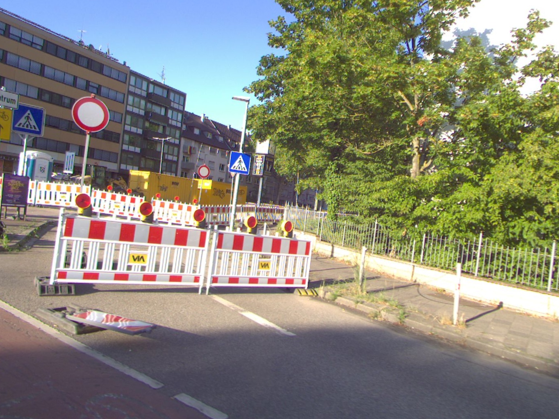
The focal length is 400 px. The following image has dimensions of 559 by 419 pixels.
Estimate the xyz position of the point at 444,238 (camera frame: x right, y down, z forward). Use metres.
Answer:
(4.36, 0.74, 10.52)

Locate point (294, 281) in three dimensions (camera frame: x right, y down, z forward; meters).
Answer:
(0.28, 1.33, 7.71)

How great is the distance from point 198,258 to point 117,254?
79.0 inches

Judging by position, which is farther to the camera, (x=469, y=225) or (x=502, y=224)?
(x=469, y=225)

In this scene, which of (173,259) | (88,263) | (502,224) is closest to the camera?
(88,263)

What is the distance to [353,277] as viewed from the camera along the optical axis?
9.55 m

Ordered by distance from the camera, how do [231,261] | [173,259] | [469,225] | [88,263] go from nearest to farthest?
[88,263] → [469,225] → [173,259] → [231,261]

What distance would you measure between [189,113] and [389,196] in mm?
74723

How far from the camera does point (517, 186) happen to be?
786cm

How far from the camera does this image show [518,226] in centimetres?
856

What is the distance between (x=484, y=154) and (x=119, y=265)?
791 cm

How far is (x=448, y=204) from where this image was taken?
908cm

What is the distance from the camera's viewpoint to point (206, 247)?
693 centimetres

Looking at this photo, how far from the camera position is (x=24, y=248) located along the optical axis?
8.41 metres

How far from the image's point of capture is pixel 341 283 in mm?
8025

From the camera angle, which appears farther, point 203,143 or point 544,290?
point 203,143

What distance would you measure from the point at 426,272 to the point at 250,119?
1122 centimetres

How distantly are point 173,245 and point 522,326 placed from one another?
5.92m

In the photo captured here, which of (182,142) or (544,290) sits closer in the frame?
(544,290)

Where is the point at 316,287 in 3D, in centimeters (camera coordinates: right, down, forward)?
(75, 152, 819)

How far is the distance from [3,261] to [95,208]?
15290 mm

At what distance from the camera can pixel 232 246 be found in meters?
6.86

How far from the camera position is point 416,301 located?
7.75 m
